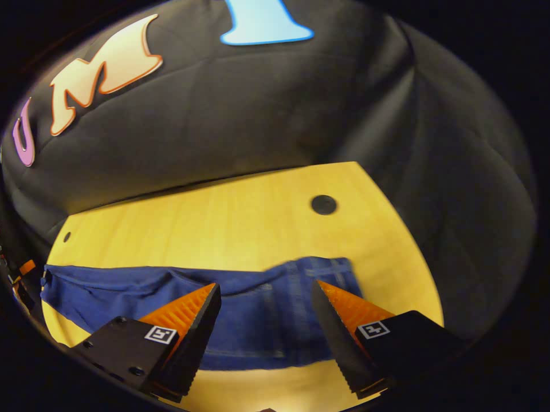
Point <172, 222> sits 27.1 cm from the camera.
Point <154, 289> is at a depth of 18.8 cm.
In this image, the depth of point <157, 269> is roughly 20.9 cm.
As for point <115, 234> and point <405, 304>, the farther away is point <115, 234>.
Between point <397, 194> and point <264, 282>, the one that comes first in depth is point <264, 282>.
